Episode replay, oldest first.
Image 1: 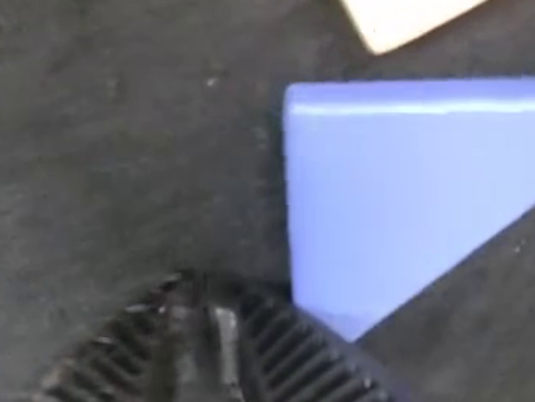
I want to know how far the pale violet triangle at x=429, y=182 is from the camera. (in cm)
The depth is 10.2 centimeters.
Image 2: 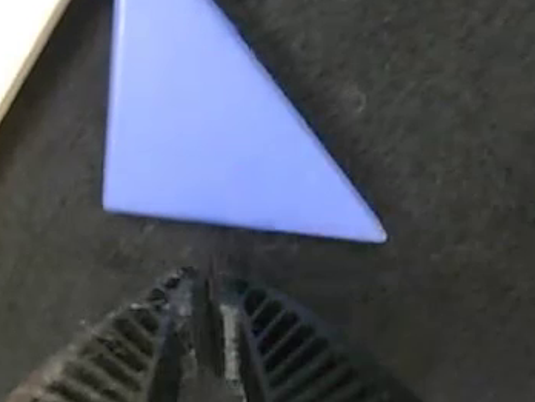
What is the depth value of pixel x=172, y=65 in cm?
Depth: 11.9 centimeters.
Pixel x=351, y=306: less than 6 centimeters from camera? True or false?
False
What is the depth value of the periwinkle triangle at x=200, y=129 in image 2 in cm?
12.3 centimeters from the camera.
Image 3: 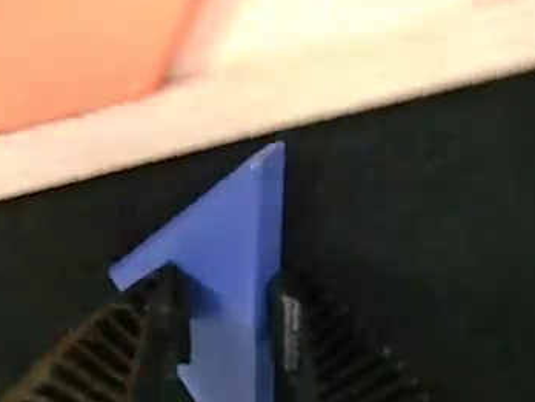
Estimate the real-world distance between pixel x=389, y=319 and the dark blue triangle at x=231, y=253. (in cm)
About 3.7 centimeters apart.
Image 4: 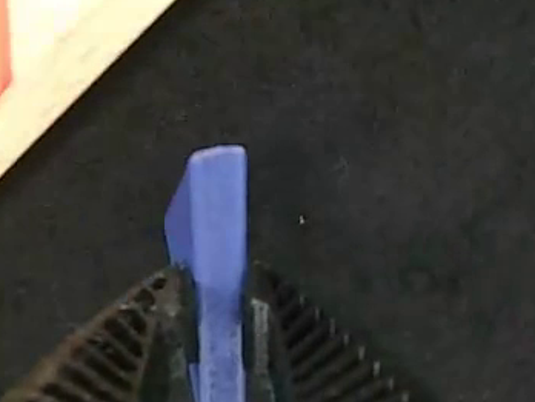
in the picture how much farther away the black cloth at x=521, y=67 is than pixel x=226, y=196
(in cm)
The black cloth at x=521, y=67 is 3.3 centimeters farther back.
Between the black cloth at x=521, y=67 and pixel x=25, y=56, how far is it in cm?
About 10.4 centimeters.
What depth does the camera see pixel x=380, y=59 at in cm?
Close to 15.0 centimeters.
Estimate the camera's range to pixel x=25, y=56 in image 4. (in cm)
I'd say 13.2 centimeters.
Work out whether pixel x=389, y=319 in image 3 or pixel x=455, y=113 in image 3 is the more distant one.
It's pixel x=389, y=319 in image 3.
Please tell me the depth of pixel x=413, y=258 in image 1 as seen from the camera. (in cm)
The camera is 10.9 centimeters from pixel x=413, y=258 in image 1.
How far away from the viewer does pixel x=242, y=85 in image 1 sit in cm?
Looks like 10.1 centimeters.
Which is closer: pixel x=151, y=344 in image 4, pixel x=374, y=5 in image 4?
Pixel x=151, y=344 in image 4, I think.
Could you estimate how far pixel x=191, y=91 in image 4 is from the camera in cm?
Around 14.7 centimeters.
